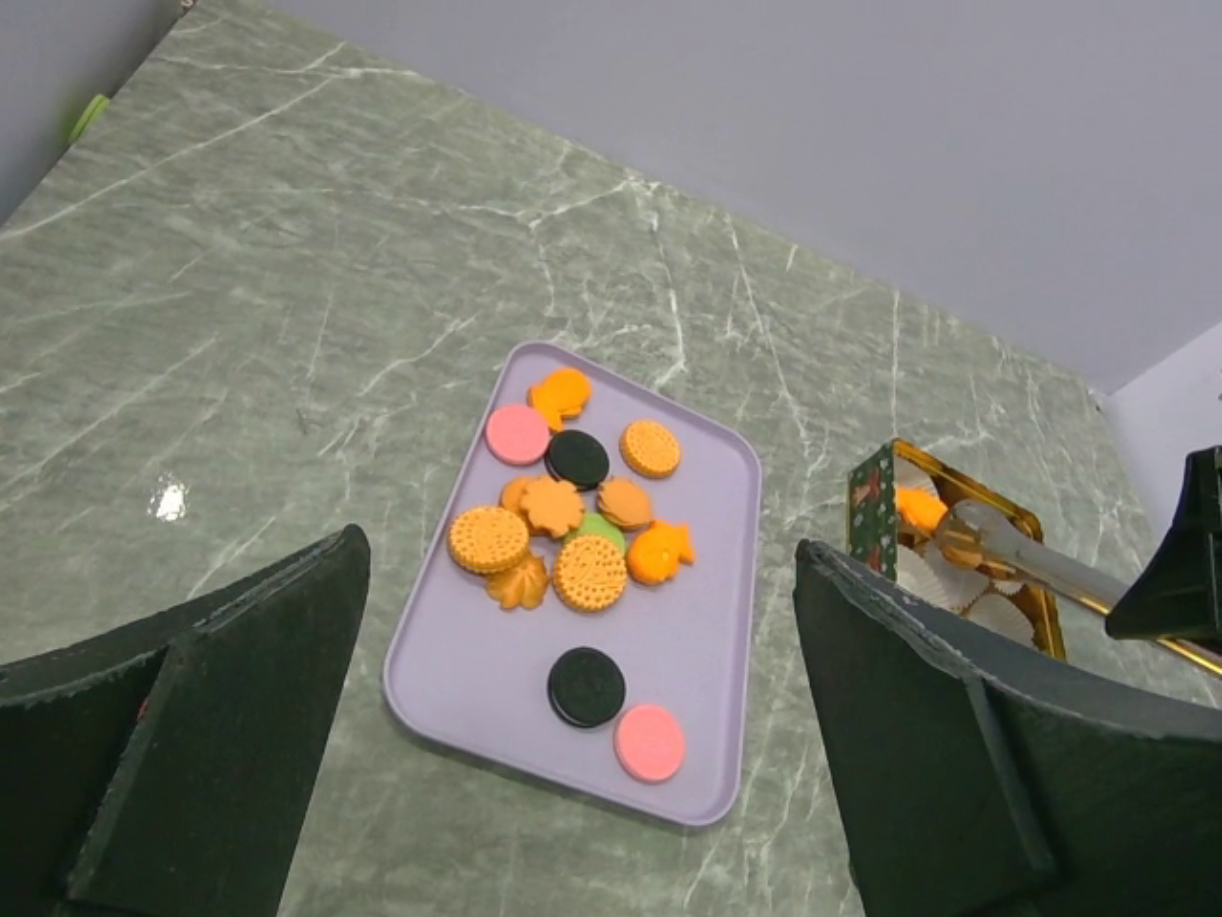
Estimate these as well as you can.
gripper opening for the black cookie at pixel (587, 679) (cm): 4.7
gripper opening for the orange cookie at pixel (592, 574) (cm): 4.9
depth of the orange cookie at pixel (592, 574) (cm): 47.1
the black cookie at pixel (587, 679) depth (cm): 43.6
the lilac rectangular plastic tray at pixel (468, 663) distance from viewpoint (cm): 42.3
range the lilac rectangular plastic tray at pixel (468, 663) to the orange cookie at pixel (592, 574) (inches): 3.7
